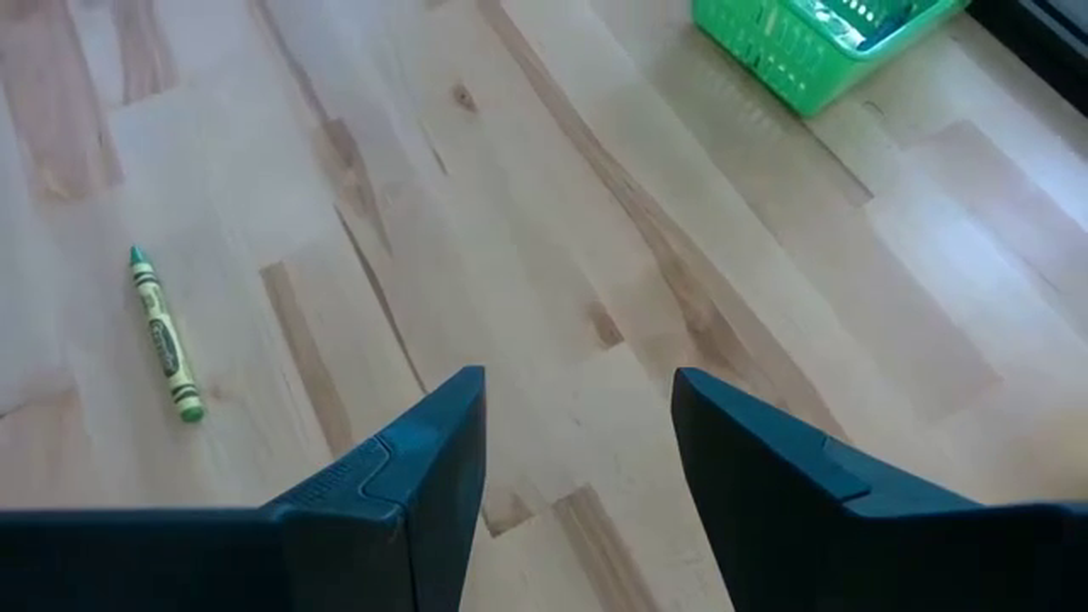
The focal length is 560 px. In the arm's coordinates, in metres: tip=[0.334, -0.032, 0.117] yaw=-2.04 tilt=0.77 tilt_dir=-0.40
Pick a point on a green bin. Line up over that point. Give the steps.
Green bin: at (772, 33)
Where the gripper would land: (587, 471)
Error right in the picture ≈ 0.093 m
Error up in the picture ≈ 0.195 m
Picture right, in the arm's axes = (cos(yaw), sin(yaw)) = (cos(-2.04), sin(-2.04)) = (-0.452, -0.892)
Picture up, in the arm's axes = (-sin(yaw), cos(yaw)) = (0.892, -0.452)
Move = error right × picture right + error up × picture up = 0.093 × (-0.452, -0.892) + 0.195 × (0.892, -0.452) = (0.132, -0.171) m
Target = tip + move = (0.334, -0.032) + (0.132, -0.171) = (0.466, -0.203) m
Distance to move = √(0.132² + (-0.171)²) = 0.216 m
Lined up already (within 0.02 m)? 0.216 ≥ 0.02, so no
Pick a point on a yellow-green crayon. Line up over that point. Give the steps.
Yellow-green crayon: at (164, 332)
Where the gripper would land: (587, 471)
Error right in the picture ≈ -0.182 m
Error up in the picture ≈ 0.056 m
Picture right, in the arm's axes = (cos(yaw), sin(yaw)) = (cos(-2.04), sin(-2.04)) = (-0.452, -0.892)
Picture up, in the arm's axes = (-sin(yaw), cos(yaw)) = (0.892, -0.452)
Move = error right × picture right + error up × picture up = -0.182 × (-0.452, -0.892) + 0.056 × (0.892, -0.452) = (0.132, 0.137) m
Target = tip + move = (0.334, -0.032) + (0.132, 0.137) = (0.466, 0.105) m
Distance to move = √(0.132² + 0.137²) = 0.190 m
Lined up already (within 0.02 m)? 0.190 ≥ 0.02, so no
